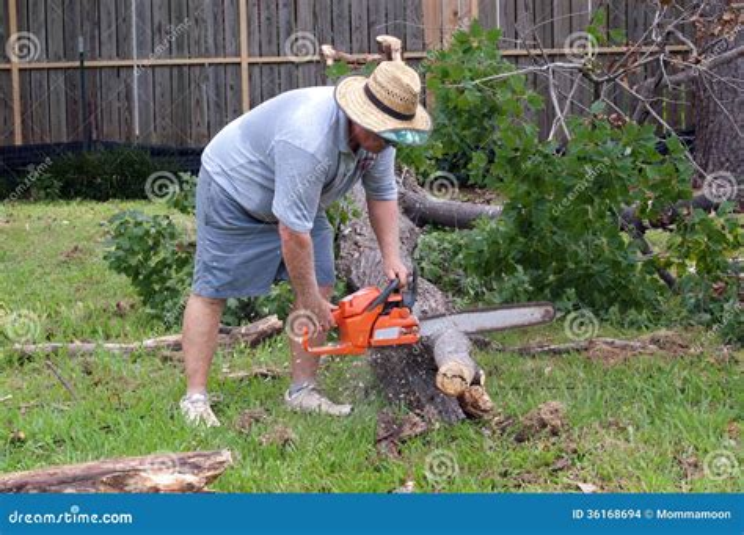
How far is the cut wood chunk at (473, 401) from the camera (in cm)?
495.3
